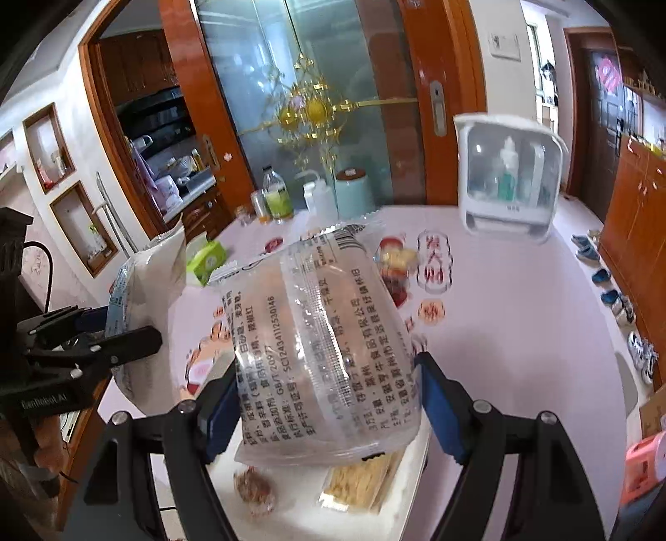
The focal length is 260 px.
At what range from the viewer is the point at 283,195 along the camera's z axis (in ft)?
2.485

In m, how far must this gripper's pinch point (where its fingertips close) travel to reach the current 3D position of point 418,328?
0.327

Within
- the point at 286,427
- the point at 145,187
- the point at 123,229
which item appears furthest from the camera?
the point at 123,229

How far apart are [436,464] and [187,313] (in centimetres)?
63.4

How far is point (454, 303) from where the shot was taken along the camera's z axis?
437mm

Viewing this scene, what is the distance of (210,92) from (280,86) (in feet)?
0.846

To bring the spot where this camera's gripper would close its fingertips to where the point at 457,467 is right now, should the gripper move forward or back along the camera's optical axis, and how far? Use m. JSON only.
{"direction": "forward", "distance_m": 0.112}

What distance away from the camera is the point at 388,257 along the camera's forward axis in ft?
1.746

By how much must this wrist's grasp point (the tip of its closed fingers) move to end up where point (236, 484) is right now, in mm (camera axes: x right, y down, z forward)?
(-122, 211, 99)

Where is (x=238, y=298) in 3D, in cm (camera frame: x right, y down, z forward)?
(-4.4, 0.5, 11.2)

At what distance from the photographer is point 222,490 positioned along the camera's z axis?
0.809 feet

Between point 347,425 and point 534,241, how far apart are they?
0.660m

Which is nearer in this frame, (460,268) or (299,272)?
(299,272)

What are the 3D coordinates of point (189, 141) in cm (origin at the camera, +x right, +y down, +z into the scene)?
(-131.3, -131.8, 175.8)

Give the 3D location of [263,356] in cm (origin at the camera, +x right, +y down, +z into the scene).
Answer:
(-2.9, 2.9, 9.9)

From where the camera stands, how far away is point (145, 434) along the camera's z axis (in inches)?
2.34

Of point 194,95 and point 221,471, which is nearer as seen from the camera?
point 221,471

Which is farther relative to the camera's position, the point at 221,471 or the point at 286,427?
the point at 221,471

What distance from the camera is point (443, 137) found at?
0.560m

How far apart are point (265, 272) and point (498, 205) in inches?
21.81

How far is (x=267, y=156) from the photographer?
76.9 centimetres

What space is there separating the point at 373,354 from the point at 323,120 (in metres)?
0.744

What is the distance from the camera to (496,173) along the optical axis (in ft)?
1.459

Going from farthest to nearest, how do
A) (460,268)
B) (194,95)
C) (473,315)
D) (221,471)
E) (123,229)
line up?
(123,229) → (194,95) → (460,268) → (473,315) → (221,471)

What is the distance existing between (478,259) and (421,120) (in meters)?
0.403

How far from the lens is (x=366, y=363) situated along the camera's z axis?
94 mm

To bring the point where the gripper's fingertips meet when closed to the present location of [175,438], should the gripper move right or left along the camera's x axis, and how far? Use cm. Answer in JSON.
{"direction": "left", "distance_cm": 5.0}
